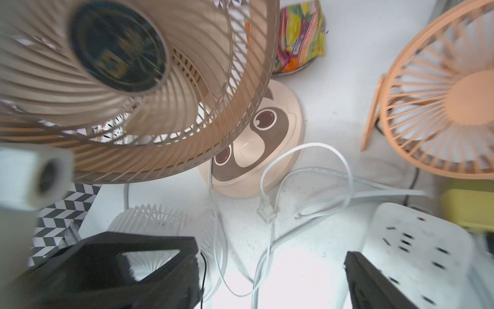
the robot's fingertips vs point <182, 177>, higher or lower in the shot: lower
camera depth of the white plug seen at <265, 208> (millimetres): 263
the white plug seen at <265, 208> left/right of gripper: right
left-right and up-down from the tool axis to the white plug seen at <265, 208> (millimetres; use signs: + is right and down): [17, 95]
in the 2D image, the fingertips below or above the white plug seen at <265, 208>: below
